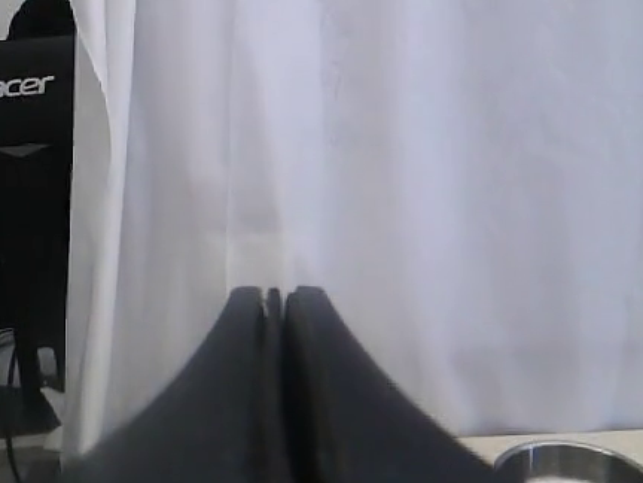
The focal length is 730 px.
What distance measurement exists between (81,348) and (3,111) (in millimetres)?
380

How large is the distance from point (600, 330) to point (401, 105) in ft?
1.272

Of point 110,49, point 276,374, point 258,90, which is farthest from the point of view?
point 258,90

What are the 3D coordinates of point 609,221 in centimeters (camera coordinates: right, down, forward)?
(35.8, -2.7, 93.7)

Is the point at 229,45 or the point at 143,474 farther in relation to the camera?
the point at 229,45

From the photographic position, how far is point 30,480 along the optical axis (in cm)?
105.2

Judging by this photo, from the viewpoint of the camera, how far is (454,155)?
90.9 centimetres

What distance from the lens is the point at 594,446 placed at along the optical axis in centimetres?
89.3

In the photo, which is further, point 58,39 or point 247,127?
point 58,39

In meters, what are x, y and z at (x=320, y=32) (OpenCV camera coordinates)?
(-0.001, -0.253, 0.869)

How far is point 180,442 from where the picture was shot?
7.2cm

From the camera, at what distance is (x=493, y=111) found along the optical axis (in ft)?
2.944

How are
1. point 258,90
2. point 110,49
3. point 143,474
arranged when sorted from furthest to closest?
point 258,90 > point 110,49 > point 143,474

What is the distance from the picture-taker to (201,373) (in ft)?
0.285

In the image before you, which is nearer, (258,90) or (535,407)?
(258,90)

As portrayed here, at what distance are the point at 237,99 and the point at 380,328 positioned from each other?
34.6 cm

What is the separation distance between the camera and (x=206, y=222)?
910mm

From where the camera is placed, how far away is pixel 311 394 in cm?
8.4

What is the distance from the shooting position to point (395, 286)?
948 mm

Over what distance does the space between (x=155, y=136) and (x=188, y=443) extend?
85.3 cm

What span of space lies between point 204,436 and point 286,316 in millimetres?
33

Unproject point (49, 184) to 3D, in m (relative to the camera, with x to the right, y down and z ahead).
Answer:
(-0.380, -0.080, 1.008)

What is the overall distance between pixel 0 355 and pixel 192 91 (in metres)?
0.711
